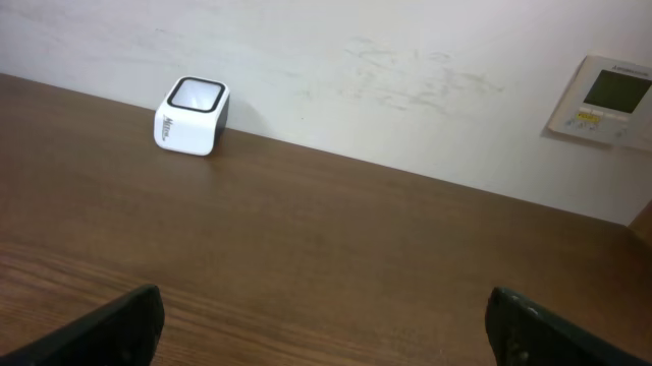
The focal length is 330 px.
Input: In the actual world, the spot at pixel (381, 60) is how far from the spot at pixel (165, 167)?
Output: Just about 38.0 cm.
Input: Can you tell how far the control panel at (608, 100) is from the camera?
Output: Maybe 52.7 cm.
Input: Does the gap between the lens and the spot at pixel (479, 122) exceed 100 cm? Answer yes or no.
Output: no
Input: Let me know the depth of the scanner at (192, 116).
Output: I'd say 49.7 cm.
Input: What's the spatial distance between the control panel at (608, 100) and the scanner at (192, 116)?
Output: Approximately 65.9 cm.
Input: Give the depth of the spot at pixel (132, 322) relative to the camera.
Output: It's 8.0 cm away.
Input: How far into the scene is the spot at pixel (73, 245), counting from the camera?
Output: It's roughly 31.5 cm from the lens.
